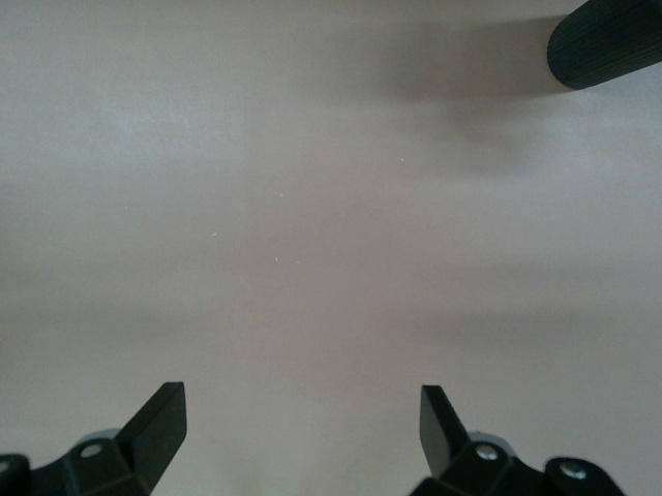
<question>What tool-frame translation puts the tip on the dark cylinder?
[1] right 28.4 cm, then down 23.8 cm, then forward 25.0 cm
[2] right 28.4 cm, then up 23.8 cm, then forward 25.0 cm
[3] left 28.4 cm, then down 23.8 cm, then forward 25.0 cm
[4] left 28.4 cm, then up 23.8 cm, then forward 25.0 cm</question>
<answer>2</answer>
